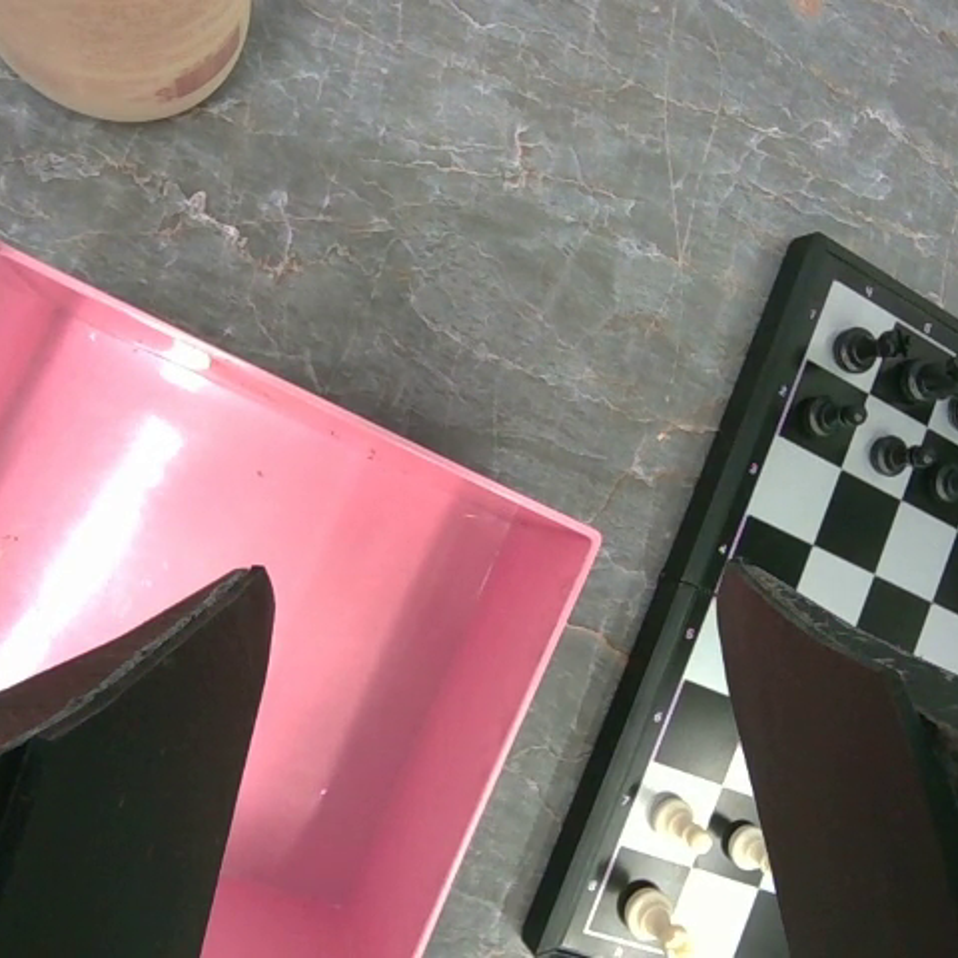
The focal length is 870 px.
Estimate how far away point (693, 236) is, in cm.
32.4
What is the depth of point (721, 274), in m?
0.329
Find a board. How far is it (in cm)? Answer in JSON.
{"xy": [893, 553], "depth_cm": 33.7}
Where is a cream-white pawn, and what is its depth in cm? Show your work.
Position in the image: (669, 813)
Edge pixels: (656, 802), (706, 851)
Size in the image = √((706 - 656)² + (851 - 802)²) = 70 px
Actual size ≈ 2.5 cm
Depth = focal length × actual size / size in the image = 870 × 2.5 / 70 = 31.1 cm
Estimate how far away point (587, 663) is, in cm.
31.6
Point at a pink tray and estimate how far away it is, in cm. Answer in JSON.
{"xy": [88, 468], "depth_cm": 25.9}
